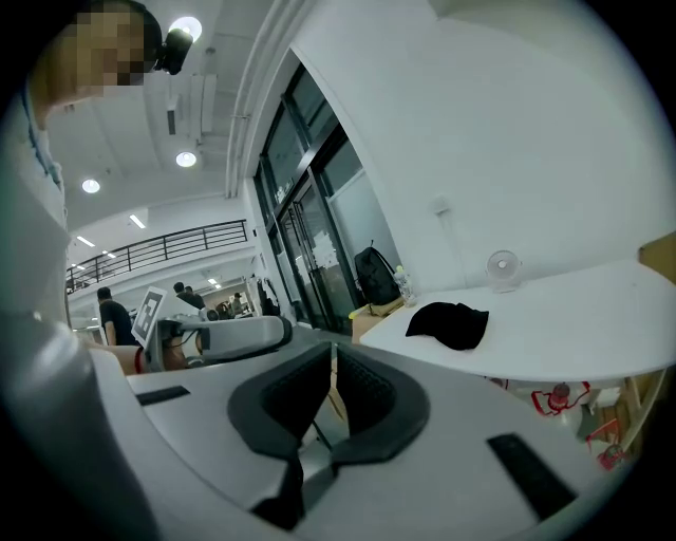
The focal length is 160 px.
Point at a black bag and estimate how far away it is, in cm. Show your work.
Location: (378, 286)
Opposite edges: (366, 249), (386, 303)
Span in pixels = sqrt((386 - 366)^2 + (303 - 249)^2) = 58 px
True span: about 39.5 cm
Depth = focal length * true span / span in pixels = 160 * 39.5 / 58 = 109.0 cm
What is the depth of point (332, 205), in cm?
205.7
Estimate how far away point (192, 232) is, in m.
3.710
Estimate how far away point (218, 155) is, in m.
3.333
